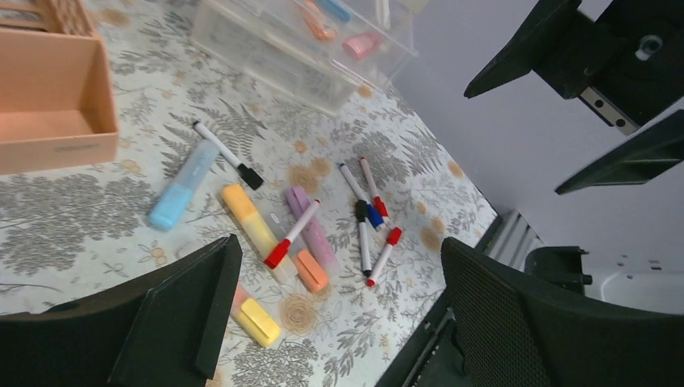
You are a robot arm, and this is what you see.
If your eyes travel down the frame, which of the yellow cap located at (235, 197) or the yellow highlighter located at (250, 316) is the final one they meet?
the yellow highlighter
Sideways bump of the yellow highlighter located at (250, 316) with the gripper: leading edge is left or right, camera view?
left
